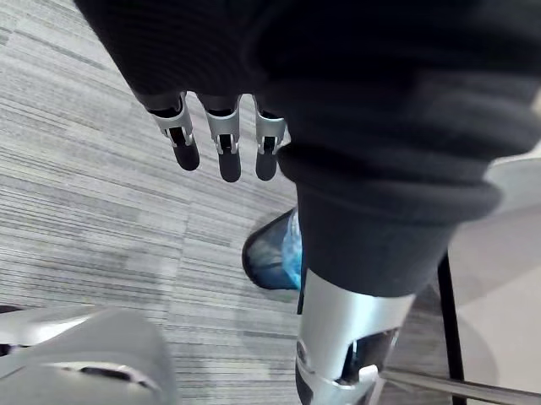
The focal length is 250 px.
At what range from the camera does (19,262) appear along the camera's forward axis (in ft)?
1.478

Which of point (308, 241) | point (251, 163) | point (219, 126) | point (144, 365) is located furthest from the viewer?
point (251, 163)

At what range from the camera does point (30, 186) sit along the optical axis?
19.07 inches

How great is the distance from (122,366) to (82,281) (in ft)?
1.199

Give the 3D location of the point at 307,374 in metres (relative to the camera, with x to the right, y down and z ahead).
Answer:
(0.011, 0.056, 0.088)

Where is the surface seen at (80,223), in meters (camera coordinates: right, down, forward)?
(-0.390, 0.024, 0.511)

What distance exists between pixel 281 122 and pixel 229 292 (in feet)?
1.926

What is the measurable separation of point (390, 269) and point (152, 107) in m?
0.103

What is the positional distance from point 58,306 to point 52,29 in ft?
1.993

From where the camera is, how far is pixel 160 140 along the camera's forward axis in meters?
0.636

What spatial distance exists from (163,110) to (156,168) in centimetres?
55.8

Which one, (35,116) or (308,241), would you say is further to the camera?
(35,116)

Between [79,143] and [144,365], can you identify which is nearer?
[144,365]

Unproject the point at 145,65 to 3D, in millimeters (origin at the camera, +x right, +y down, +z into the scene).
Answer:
(-34, -38, 67)

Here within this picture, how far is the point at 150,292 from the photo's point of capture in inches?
21.41

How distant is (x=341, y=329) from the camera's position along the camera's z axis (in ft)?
0.245

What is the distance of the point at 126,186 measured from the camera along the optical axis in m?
0.571

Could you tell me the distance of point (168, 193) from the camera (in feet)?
2.021

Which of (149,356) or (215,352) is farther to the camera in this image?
(215,352)

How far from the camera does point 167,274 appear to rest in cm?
57.1

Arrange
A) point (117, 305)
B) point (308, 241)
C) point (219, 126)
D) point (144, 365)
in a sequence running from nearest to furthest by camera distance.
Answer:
point (308, 241), point (219, 126), point (144, 365), point (117, 305)

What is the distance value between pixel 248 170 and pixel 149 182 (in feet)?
0.892

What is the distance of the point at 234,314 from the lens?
0.629 m
